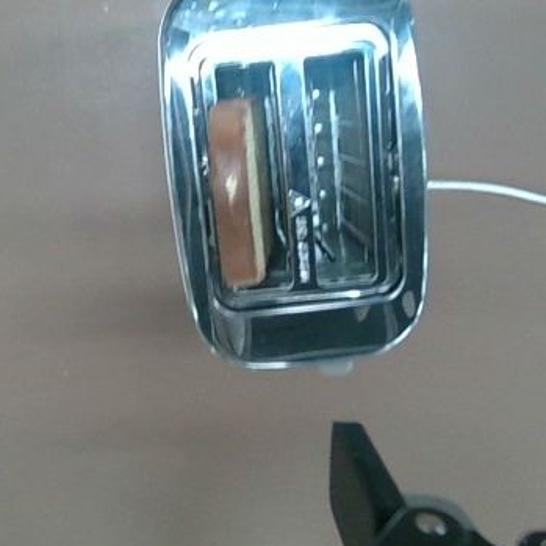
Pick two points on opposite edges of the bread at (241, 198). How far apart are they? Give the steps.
Real size ≈ 10.5 cm
Endpoints: (233, 98), (248, 286)
Apparent size = √((248 − 233)² + (286 − 98)²) = 189 px
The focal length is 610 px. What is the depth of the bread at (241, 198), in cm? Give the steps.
Distance from the camera = focal length × real size ÷ apparent size = 610 × 10.5 ÷ 189 = 33.9 cm
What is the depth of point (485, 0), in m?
0.52
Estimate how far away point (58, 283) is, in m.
0.57
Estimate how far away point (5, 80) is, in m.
0.54
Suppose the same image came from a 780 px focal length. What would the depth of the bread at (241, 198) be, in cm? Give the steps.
Distance from the camera = focal length × real size ÷ apparent size = 780 × 10.5 ÷ 189 = 43.3 cm
